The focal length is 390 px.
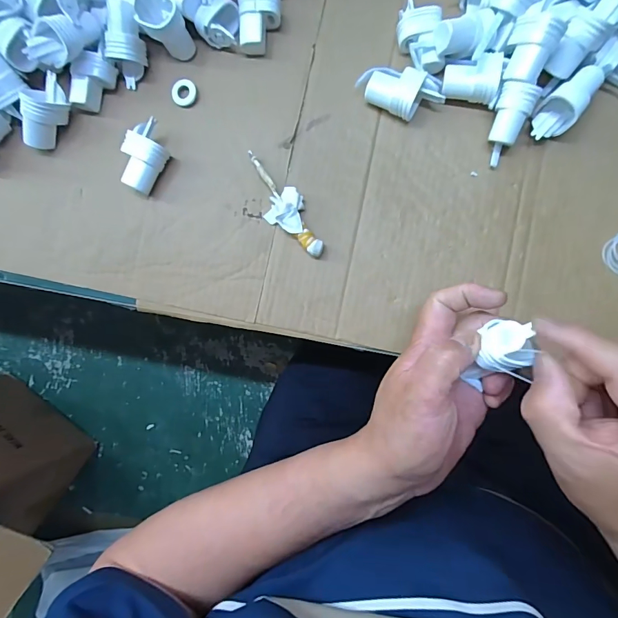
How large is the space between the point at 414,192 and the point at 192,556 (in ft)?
1.127

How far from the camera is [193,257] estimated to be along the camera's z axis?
1.148 feet

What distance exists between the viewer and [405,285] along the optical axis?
0.339 meters

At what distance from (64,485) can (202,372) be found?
496mm

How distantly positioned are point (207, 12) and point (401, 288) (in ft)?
0.943

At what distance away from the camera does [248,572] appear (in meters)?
0.290

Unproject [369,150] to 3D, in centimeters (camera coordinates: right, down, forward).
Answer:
(5.4, -14.1, 35.0)

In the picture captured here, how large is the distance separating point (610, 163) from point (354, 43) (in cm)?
24.3

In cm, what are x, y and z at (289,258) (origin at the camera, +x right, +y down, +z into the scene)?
(-1.7, -4.4, 34.8)

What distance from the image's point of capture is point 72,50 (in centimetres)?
32.4

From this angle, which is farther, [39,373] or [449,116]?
[39,373]

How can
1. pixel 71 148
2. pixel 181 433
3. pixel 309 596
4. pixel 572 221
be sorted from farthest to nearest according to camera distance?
pixel 181 433 → pixel 71 148 → pixel 572 221 → pixel 309 596

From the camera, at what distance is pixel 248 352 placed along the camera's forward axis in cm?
108.2

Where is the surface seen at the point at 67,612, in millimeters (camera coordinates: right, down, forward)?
(-157, 197, 256)

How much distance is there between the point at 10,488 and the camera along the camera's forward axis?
81.5 cm

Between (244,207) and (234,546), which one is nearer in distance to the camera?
(234,546)

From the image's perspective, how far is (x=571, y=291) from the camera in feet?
1.079

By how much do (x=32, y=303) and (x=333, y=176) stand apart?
111.8 cm

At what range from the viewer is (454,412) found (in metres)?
0.243

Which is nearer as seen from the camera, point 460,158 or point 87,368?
point 460,158

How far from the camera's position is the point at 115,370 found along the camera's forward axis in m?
1.104

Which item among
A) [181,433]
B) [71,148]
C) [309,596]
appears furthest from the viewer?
[181,433]

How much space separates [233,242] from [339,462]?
203 mm
